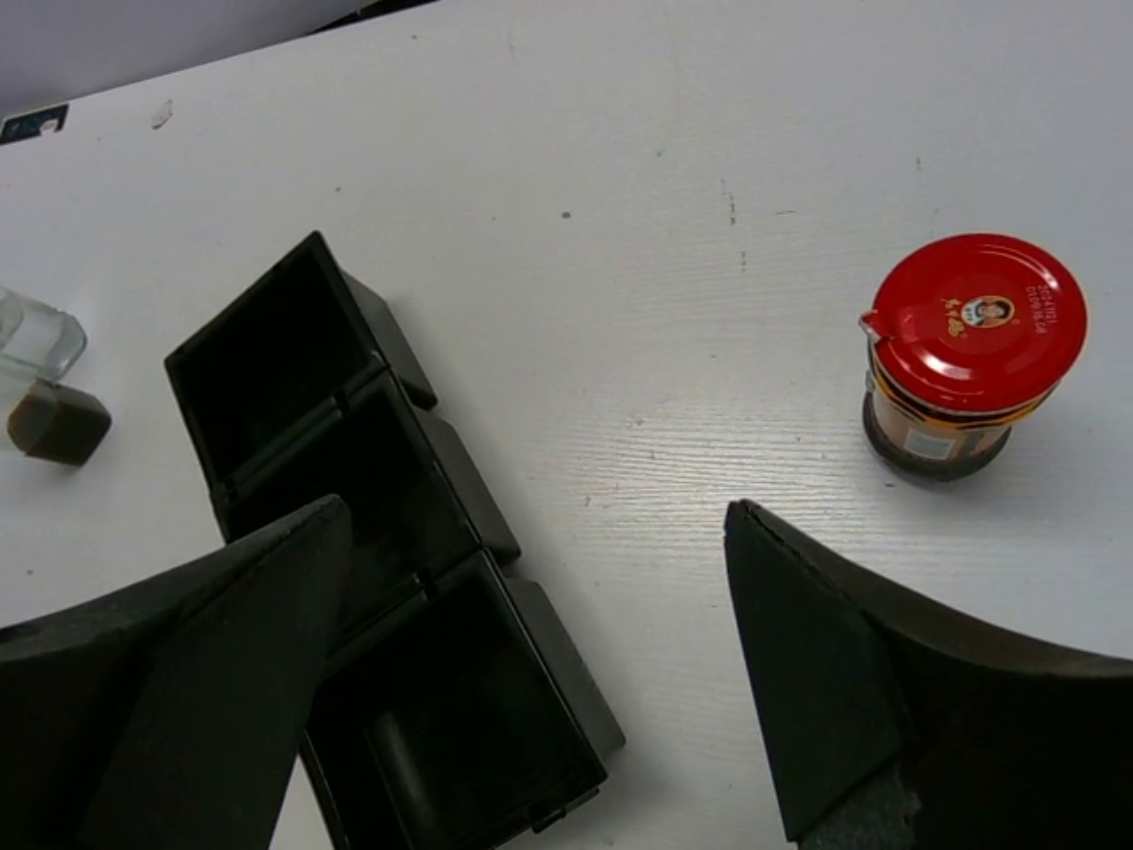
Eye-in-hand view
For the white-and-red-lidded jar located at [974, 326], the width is 6.5 cm.
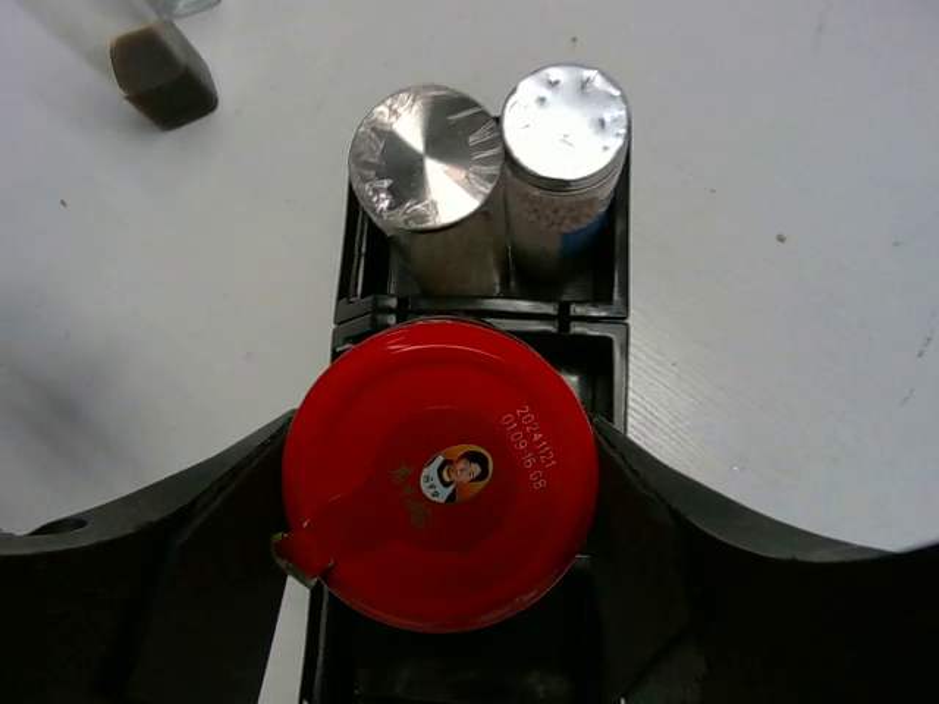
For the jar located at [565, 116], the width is 5.1 cm.
